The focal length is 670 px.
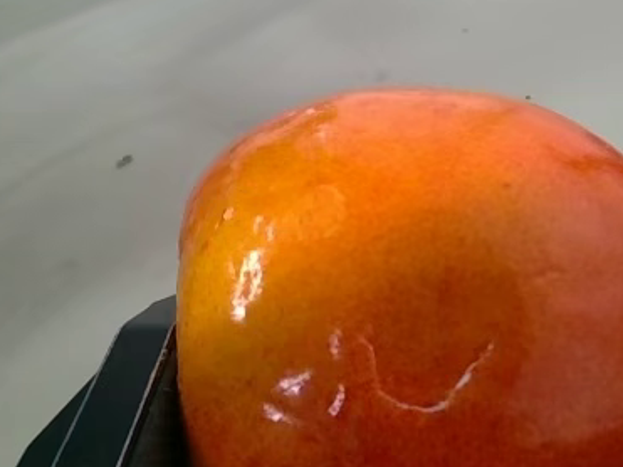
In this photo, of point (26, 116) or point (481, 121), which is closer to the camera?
point (481, 121)

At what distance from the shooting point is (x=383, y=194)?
65mm

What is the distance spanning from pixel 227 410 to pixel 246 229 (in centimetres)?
1.8

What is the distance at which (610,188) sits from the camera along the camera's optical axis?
6.9cm

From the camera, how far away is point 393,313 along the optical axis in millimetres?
60

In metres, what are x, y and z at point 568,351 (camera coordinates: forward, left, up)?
(0.060, -0.024, -0.011)

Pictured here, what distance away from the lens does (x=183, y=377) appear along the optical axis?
0.069 metres

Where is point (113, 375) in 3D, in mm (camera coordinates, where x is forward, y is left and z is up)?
(68, 21, -15)

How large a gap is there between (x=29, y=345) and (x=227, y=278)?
198mm

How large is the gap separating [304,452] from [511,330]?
0.022 m

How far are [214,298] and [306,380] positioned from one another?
13 millimetres

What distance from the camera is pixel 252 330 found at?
0.063 meters

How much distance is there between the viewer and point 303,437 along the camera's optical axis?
6.0cm

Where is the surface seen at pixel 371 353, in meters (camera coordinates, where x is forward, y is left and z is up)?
(0.060, -0.006, -0.011)

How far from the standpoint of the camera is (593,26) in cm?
31.5

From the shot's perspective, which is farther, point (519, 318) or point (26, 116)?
point (26, 116)

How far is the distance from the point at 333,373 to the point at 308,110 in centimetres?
3.5

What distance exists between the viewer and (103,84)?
350mm

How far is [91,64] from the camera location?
36.7 centimetres

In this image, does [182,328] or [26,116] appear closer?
[182,328]
